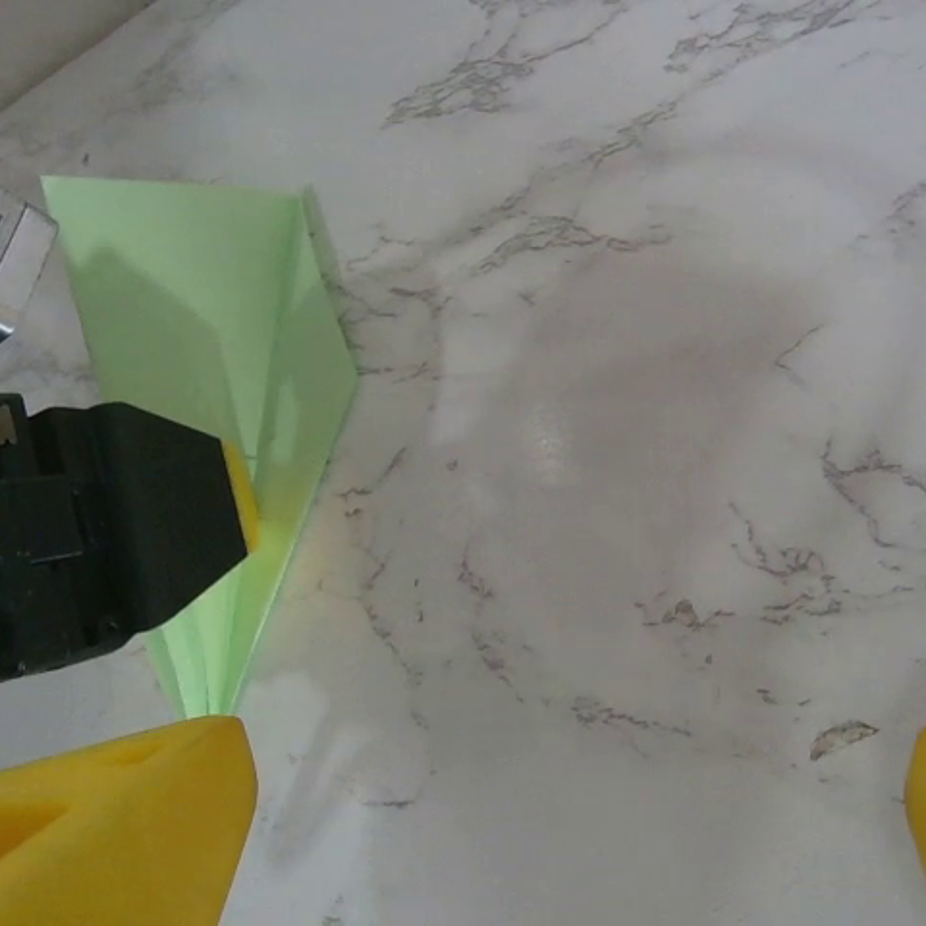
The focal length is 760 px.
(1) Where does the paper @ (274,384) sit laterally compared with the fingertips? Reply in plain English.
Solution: Close to 11.2 cm left.
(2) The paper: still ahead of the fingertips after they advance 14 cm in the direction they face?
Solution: yep
